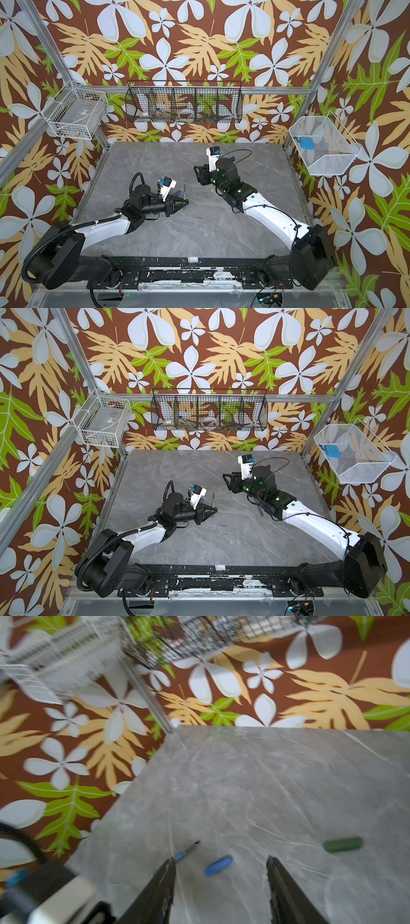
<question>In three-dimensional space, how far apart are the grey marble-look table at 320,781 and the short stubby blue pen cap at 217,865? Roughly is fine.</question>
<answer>I get 271 mm.</answer>
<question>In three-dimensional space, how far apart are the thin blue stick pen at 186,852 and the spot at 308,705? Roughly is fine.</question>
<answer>I get 447 mm.</answer>
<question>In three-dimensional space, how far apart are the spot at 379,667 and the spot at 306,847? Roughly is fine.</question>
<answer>I get 342 mm.</answer>
